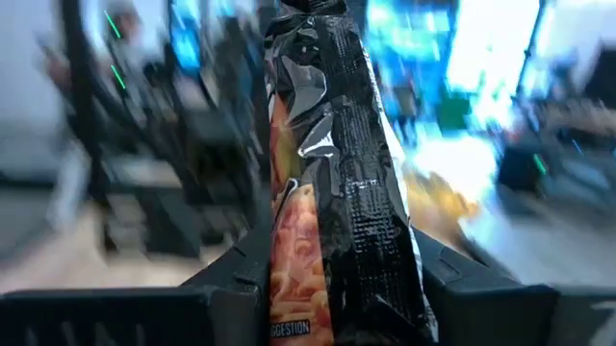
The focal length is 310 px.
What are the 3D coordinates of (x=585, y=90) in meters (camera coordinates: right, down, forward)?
(2.845, -0.820, 3.145)

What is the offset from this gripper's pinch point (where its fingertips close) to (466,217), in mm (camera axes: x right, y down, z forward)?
(282, 64, 456)

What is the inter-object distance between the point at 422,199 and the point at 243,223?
15.14 inches

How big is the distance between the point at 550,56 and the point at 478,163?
1.403m

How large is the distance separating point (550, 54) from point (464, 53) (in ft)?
2.887

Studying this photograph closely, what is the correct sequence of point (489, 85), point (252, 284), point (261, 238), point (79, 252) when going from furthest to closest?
1. point (489, 85)
2. point (79, 252)
3. point (261, 238)
4. point (252, 284)

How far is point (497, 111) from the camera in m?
3.964

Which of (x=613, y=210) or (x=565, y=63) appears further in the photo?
(x=565, y=63)

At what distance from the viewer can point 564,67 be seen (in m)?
3.421

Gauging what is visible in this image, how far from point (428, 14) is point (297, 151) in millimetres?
4482

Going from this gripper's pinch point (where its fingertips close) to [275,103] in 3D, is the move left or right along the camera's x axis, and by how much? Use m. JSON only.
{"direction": "left", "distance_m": 0.019}

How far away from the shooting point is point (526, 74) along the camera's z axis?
3.669 meters

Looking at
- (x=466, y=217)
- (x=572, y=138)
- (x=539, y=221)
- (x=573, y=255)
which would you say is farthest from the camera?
(x=572, y=138)

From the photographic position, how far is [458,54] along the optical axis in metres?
3.903

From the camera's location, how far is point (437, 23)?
384.9 centimetres

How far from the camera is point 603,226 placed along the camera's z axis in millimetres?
2687

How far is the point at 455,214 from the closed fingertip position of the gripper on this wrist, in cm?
52.5

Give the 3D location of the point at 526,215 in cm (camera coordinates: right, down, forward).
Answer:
(200.0, 39.6, 279.8)

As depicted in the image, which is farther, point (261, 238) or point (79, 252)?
point (79, 252)

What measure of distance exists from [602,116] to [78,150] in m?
4.070

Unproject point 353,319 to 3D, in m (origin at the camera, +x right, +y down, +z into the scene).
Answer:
(0.010, 0.031, 0.065)

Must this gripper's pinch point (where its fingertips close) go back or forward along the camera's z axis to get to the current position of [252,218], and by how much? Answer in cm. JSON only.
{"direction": "forward", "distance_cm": 18.8}

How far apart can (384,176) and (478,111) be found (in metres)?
4.631

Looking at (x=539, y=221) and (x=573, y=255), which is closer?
(x=573, y=255)

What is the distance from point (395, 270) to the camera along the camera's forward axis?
2.67 inches

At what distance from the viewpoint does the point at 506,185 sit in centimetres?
339.4

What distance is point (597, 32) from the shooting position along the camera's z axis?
3.237 metres
